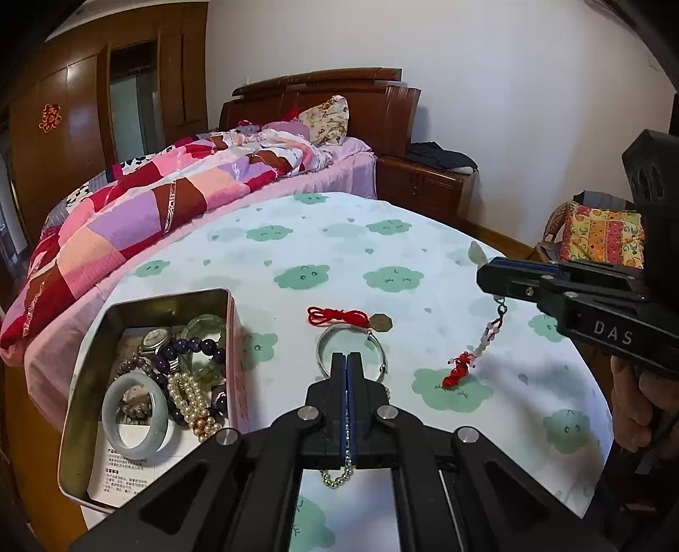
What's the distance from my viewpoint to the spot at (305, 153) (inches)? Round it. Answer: 43 in.
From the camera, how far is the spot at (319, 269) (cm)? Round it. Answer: That's 31 cm.
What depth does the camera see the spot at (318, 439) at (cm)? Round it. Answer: Somewhere near 7 cm.
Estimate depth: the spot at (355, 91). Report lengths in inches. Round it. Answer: About 53 in from the camera.
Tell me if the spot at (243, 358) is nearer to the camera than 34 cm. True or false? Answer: true
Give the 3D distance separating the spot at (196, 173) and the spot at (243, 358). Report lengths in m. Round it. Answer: Just about 0.96 m.
